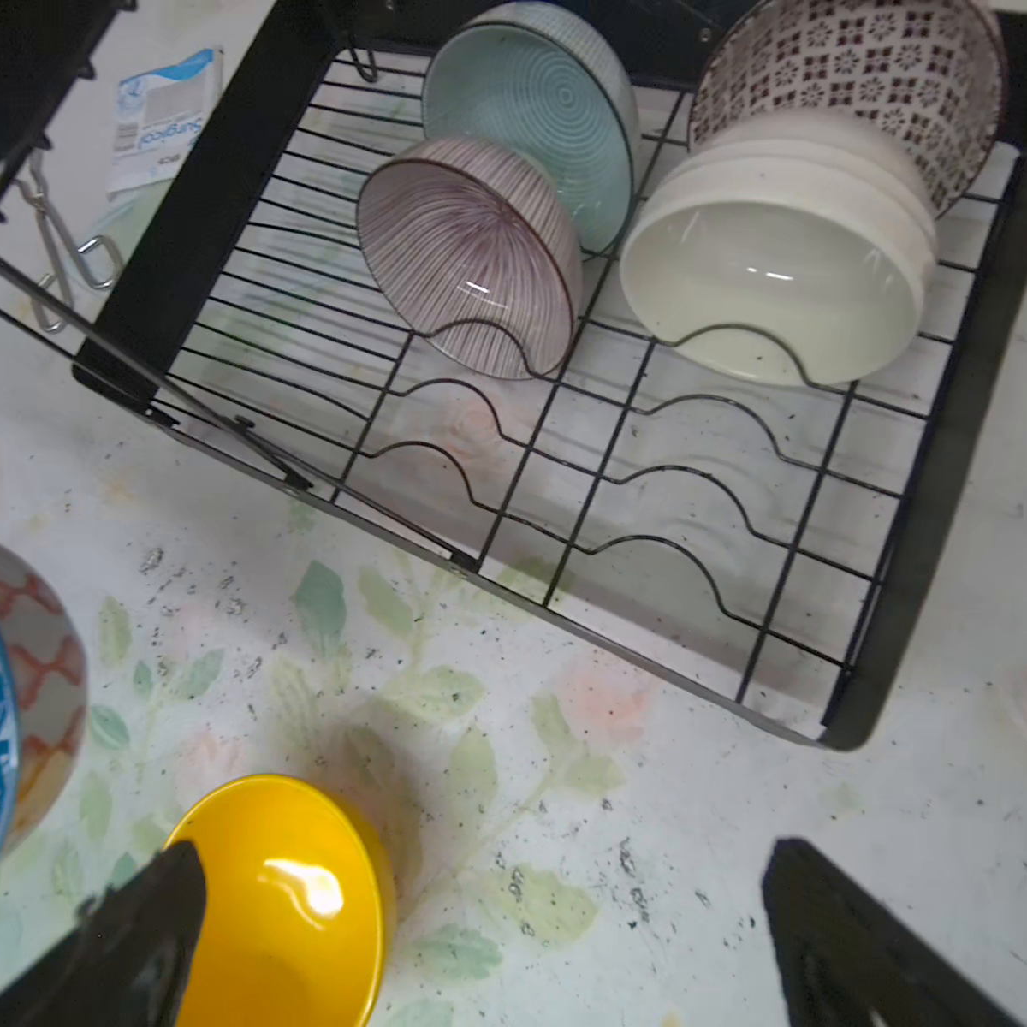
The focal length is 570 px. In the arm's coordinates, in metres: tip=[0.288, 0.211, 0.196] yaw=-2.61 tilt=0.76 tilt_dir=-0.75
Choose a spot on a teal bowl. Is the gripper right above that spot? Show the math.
Teal bowl: at (528, 83)
Spot straight below the gripper: (584, 764)
Error right in the picture ≈ -0.005 m
Error up in the picture ≈ 0.288 m
Picture right, in the arm's axes = (cos(yaw), sin(yaw)) = (cos(-2.61), sin(-2.61)) = (-0.862, -0.507)
Picture up, in the arm's axes = (-sin(yaw), cos(yaw)) = (0.507, -0.862)
Move = error right * picture right + error up * picture up = -0.005 * (-0.862, -0.507) + 0.288 * (0.507, -0.862) = (0.150, -0.246) m
Goal = tip + move = (0.288, 0.211) + (0.150, -0.246) = (0.438, -0.035) m
Distance to move = sqrt(0.150^2 + (-0.246)^2) = 0.288 m
Lined up (within 0.02 m)? 0.288 >= 0.02, so no
